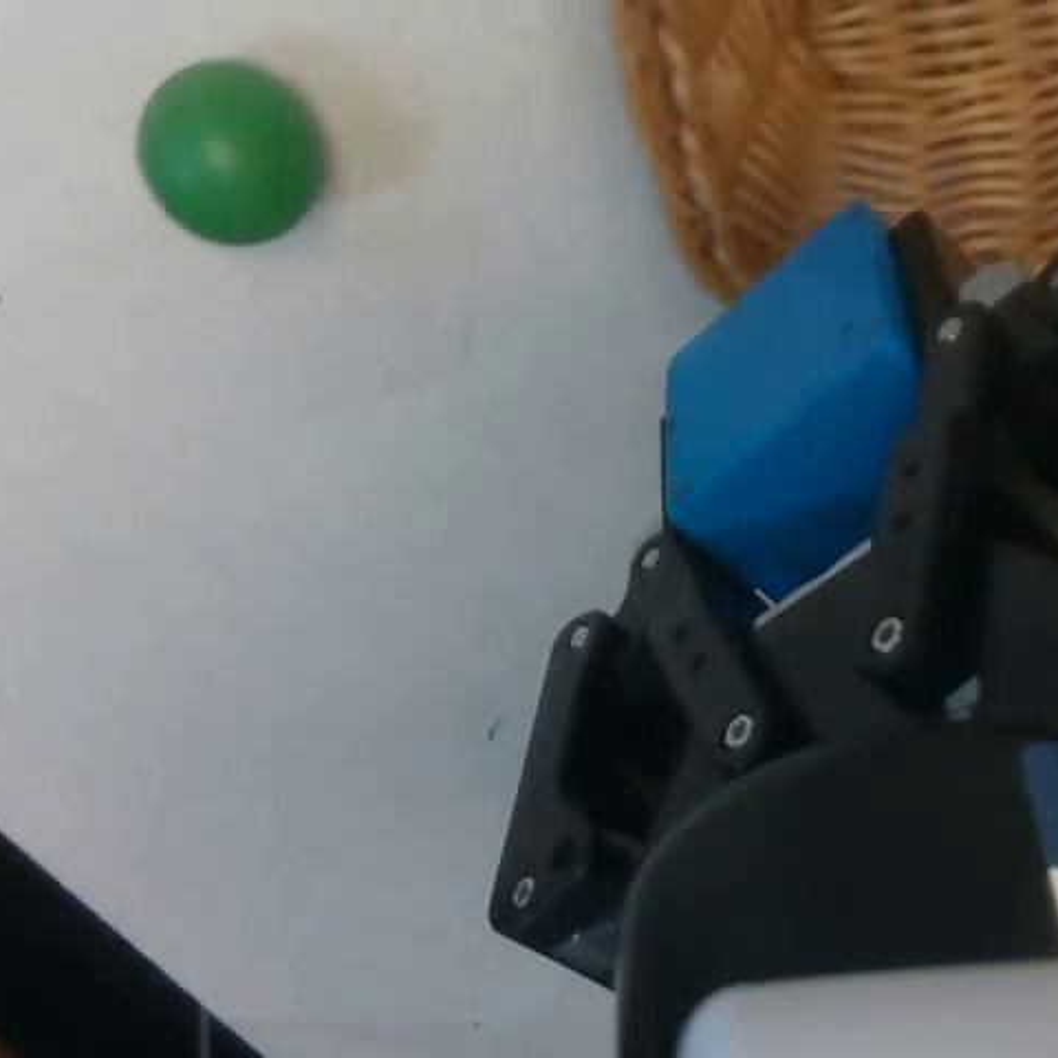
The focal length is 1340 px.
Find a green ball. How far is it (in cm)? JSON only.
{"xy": [230, 142], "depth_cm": 32.0}
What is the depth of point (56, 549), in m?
0.464
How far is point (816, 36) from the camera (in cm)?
31.7
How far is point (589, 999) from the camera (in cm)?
63.2
